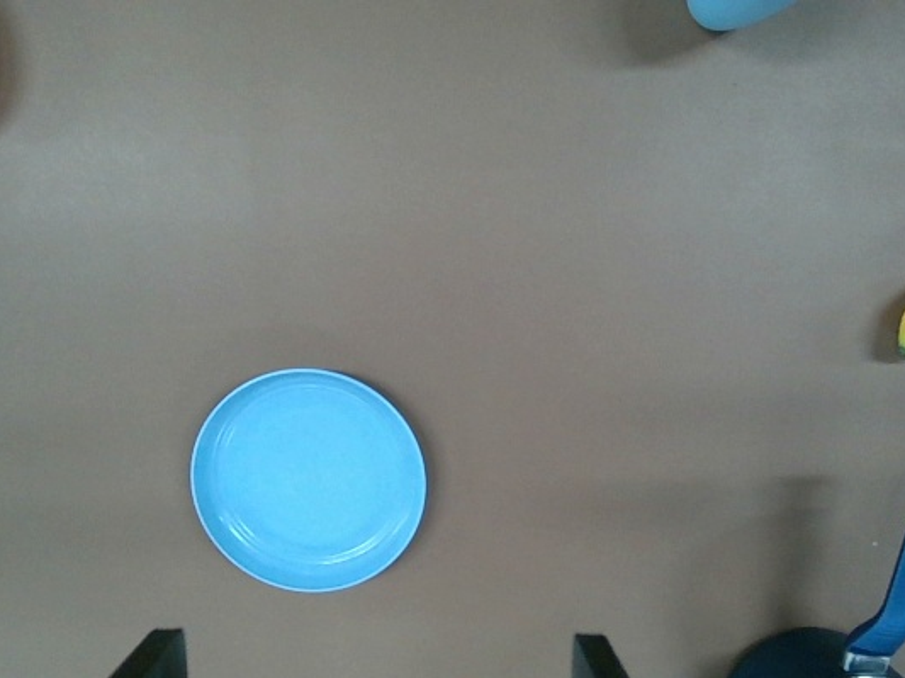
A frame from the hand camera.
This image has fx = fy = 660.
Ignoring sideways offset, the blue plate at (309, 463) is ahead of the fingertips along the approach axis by 40 cm.
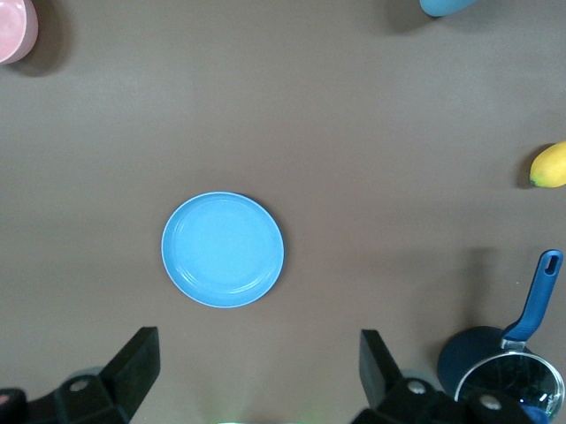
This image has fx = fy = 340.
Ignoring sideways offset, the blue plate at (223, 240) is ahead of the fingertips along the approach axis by 40 cm.
